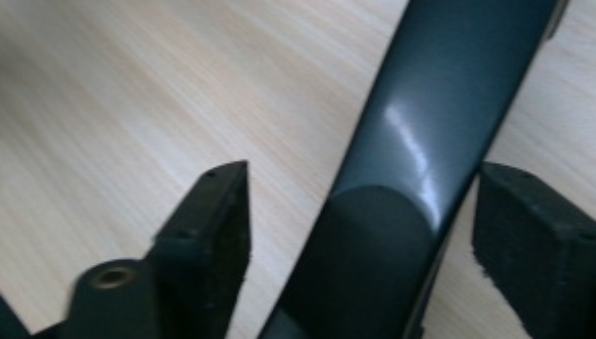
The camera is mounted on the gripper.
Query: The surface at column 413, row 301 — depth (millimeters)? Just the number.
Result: 110
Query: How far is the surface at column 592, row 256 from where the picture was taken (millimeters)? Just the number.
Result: 66
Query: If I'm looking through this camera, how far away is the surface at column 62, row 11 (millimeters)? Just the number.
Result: 248
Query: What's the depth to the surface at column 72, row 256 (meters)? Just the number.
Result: 0.229
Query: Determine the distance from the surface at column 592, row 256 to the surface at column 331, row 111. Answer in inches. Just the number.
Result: 5.6
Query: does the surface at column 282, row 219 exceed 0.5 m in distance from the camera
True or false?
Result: false
